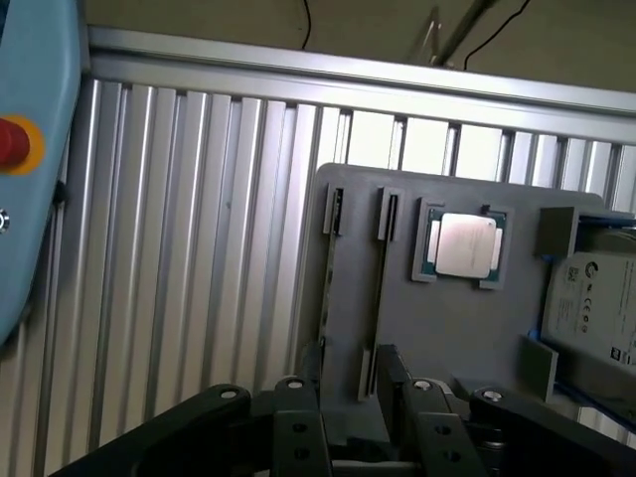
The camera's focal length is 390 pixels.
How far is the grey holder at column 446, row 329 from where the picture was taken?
11.1 inches
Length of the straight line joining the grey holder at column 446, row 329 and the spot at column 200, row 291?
7.1 inches
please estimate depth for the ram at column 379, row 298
10.9 inches
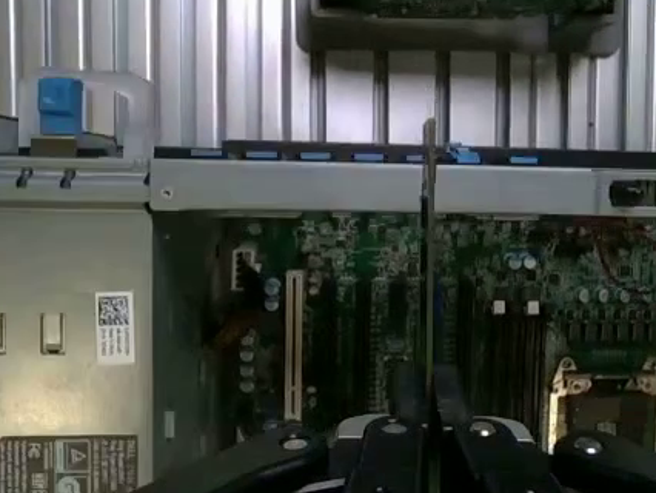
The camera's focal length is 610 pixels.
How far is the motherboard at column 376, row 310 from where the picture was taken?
14.6 inches
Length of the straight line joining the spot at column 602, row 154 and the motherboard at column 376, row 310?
6.7 inches
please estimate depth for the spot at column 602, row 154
14.2 inches
